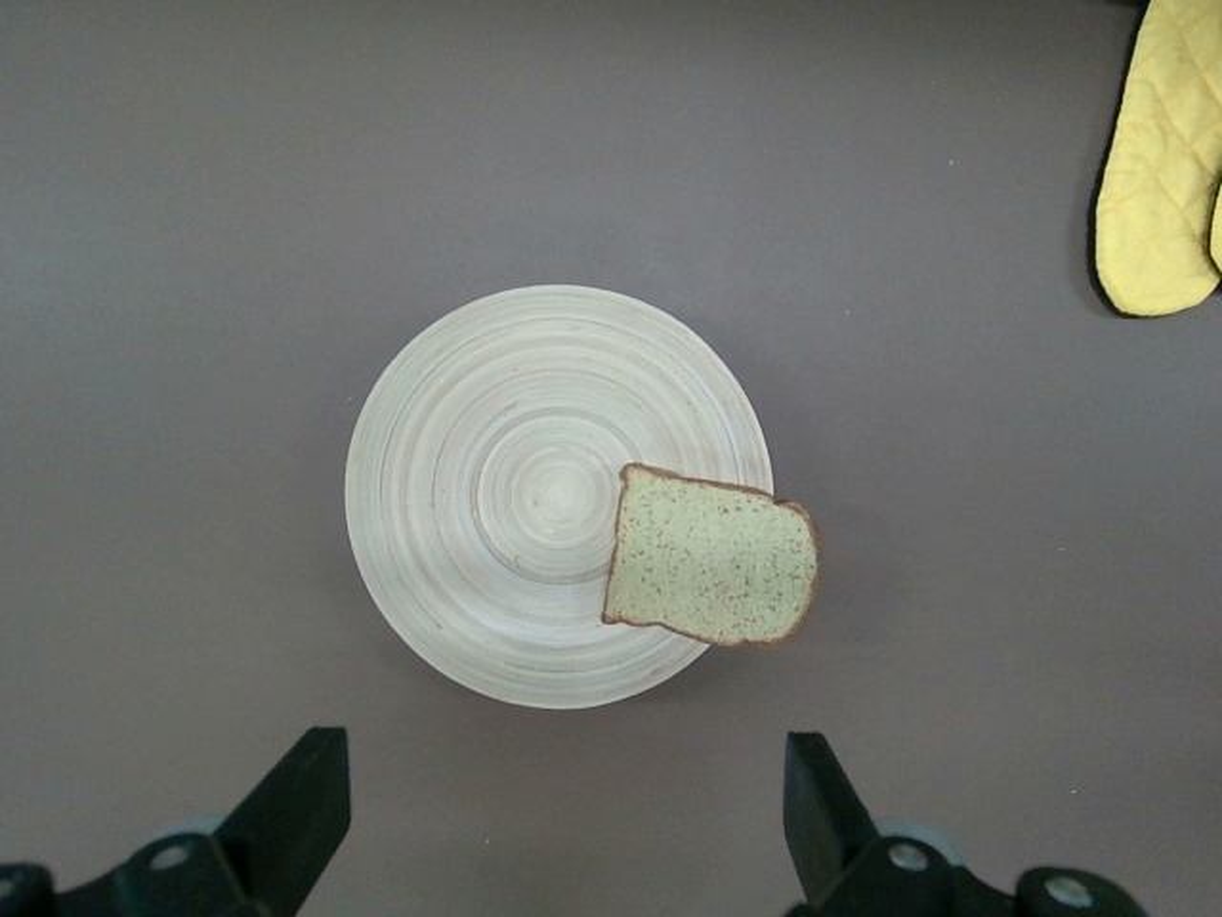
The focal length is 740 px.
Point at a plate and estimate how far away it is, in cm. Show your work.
Location: (497, 497)
Endpoints: (468, 688), (628, 298)
Span in the image = sqrt((628 - 468)**2 + (688 - 298)**2) = 422 px
Real span ~ 30.4 cm
Depth = focal length * real span / span in the image = 740 * 30.4 / 422 = 53.3 cm
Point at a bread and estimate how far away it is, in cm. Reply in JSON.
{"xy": [713, 556], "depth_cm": 50.6}
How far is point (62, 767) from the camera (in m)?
0.575
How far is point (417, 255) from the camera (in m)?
0.541
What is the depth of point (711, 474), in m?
0.527
